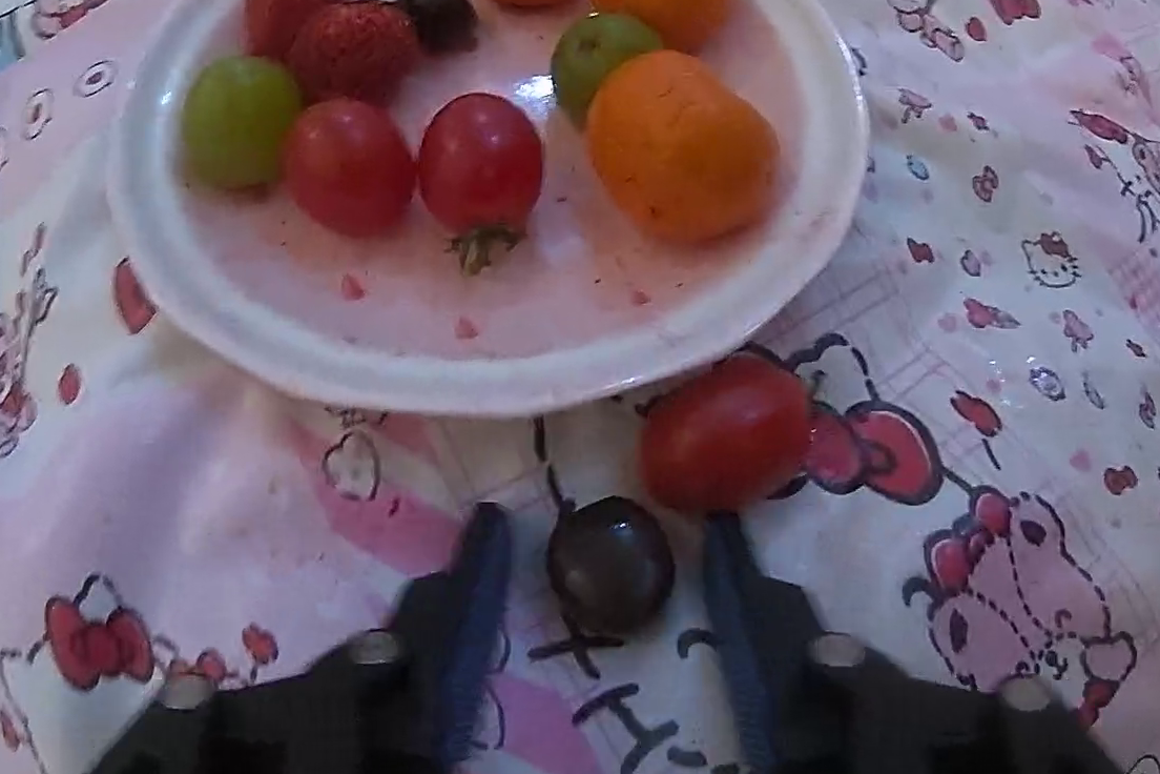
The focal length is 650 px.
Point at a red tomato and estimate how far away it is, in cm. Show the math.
Position in the image: (726, 446)
Edges: (643, 483), (810, 393)
Apparent span = sqrt((810 - 643)**2 + (483 - 393)**2) = 190 px
Real span ~ 3.7 cm
Depth = focal length * real span / apparent span = 650 * 3.7 / 190 = 12.7 cm
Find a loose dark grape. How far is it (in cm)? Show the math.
Position in the image: (610, 577)
Edges: (552, 590), (671, 551)
Apparent span = sqrt((671 - 552)**2 + (590 - 551)**2) = 125 px
Real span ~ 2.3 cm
Depth = focal length * real span / apparent span = 650 * 2.3 / 125 = 12.0 cm
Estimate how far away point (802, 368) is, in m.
0.144
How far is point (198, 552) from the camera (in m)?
0.106
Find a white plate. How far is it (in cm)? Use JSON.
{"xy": [495, 362], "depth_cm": 12.0}
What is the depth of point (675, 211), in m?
0.132
